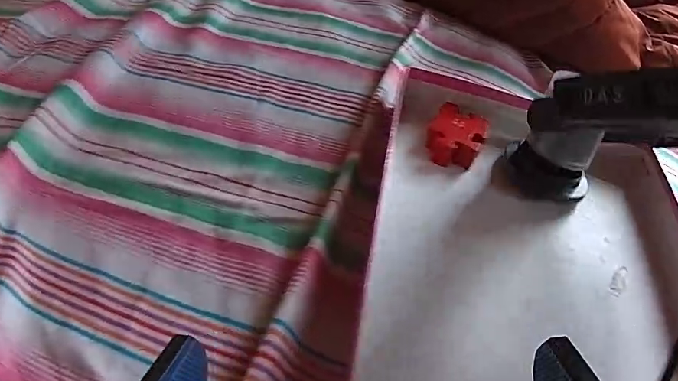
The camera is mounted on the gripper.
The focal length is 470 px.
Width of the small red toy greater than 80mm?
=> No
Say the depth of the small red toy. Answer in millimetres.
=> Approximately 272mm
